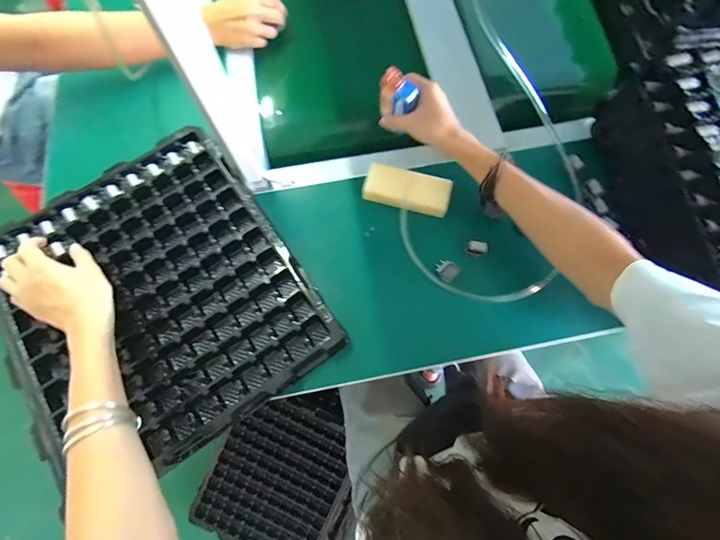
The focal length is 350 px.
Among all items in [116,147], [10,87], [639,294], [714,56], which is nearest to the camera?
[639,294]

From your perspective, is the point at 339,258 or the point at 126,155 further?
the point at 126,155

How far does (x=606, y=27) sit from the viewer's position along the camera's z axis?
24.51 inches

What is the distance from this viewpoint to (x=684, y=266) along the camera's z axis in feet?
1.32

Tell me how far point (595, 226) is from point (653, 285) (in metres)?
0.09

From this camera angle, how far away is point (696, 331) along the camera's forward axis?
269 millimetres

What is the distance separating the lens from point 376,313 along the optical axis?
49.0 cm

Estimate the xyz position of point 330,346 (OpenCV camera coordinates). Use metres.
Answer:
(-0.036, 0.094, 0.431)

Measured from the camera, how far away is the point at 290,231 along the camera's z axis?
515 millimetres

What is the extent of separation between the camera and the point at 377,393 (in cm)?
59.7

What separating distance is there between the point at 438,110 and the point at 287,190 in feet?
0.79

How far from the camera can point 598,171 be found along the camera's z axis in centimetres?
49.1

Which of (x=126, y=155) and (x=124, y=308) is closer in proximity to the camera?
(x=124, y=308)

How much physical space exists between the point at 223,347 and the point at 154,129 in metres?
0.40

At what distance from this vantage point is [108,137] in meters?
0.56

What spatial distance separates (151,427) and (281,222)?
0.31 meters

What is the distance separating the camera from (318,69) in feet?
2.24

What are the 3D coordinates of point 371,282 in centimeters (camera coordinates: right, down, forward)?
(1.7, 1.8, 49.5)

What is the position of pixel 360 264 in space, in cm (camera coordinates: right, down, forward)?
(0.1, -0.8, 50.0)

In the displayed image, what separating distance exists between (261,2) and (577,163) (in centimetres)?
55.2

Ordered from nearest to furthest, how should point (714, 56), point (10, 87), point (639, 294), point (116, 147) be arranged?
1. point (639, 294)
2. point (714, 56)
3. point (116, 147)
4. point (10, 87)

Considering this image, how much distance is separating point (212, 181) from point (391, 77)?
29.1cm

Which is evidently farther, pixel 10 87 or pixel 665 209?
pixel 10 87
